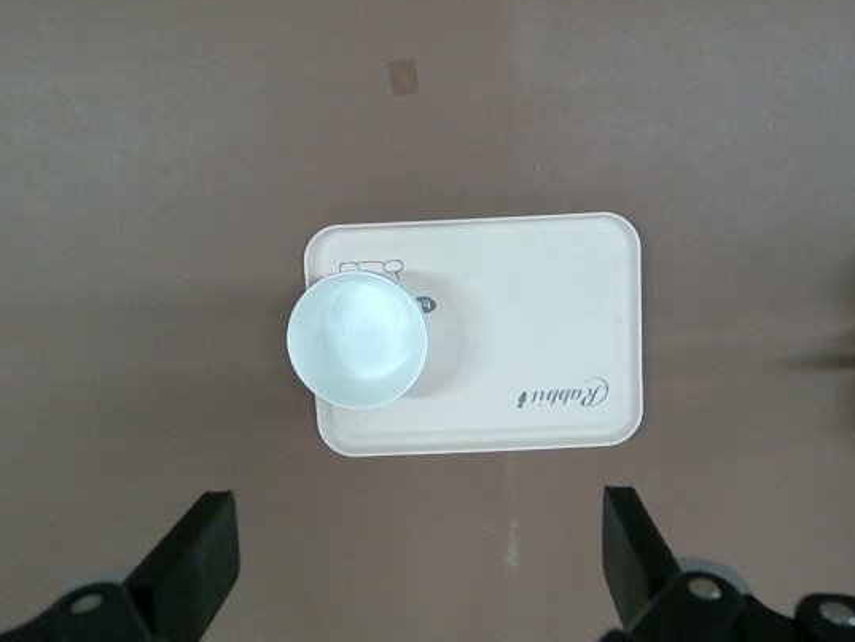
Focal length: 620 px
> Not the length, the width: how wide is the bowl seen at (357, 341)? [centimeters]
11.8 cm
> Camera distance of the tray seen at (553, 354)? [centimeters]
57.9 cm
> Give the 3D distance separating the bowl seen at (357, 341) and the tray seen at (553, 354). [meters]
0.182 m
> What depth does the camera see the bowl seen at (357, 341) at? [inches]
22.2 in
